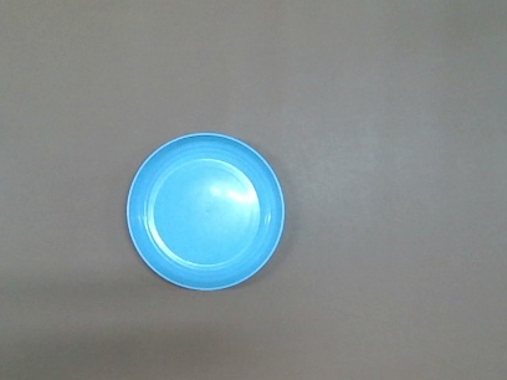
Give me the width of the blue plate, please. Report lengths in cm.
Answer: 19.8 cm.
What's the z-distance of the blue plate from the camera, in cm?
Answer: 62.3 cm.
